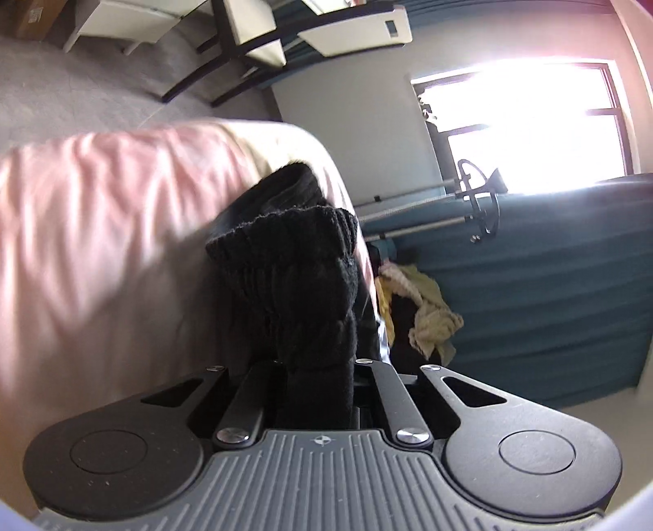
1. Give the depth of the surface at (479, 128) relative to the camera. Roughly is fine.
~1.4 metres
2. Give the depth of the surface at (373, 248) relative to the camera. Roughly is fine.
~1.4 metres
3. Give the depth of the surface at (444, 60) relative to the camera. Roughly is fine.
~1.2 metres
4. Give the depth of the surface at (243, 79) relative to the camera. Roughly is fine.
~1.4 metres
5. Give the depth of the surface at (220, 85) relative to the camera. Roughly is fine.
~1.2 metres
